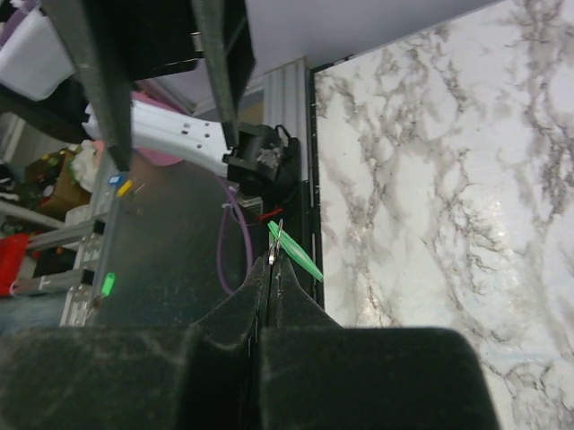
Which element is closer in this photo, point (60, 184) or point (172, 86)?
point (172, 86)

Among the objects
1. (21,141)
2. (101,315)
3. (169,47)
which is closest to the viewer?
(169,47)

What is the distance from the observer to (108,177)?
866 millimetres

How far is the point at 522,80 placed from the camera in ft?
1.577

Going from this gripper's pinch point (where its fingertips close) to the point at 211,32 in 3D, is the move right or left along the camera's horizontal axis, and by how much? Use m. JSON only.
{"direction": "left", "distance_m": 0.024}

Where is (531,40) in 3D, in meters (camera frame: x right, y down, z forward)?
(0.345, -0.251, 0.496)

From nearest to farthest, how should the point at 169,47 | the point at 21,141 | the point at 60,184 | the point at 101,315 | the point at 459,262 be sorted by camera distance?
the point at 169,47 < the point at 459,262 < the point at 101,315 < the point at 60,184 < the point at 21,141

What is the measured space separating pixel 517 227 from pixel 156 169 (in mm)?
694

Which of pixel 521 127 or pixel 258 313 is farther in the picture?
pixel 521 127

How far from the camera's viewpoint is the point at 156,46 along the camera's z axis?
179 mm

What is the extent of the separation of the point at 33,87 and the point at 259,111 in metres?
0.400

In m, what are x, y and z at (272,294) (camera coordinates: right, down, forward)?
(-0.005, 0.022, 0.102)

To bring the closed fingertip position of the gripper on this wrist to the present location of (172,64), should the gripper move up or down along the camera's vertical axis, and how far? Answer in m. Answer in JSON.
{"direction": "up", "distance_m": 0.101}

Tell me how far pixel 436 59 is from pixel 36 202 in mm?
2074

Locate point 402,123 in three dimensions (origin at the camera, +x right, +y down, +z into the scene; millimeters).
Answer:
(175, -146, 544)

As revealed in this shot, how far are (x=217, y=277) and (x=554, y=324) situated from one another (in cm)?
46.3

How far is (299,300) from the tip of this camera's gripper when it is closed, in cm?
5.4

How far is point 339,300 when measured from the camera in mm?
486

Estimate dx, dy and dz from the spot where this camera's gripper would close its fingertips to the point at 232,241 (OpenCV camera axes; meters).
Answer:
(-0.092, 0.023, 0.462)

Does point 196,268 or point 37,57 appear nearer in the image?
point 37,57

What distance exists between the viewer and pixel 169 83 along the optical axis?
2.490 feet

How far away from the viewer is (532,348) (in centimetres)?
36.9

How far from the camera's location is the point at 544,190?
418 mm

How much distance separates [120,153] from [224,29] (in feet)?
0.219

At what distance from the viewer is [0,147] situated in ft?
5.588

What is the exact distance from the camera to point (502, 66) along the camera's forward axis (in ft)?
1.645

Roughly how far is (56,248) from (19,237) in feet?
0.371
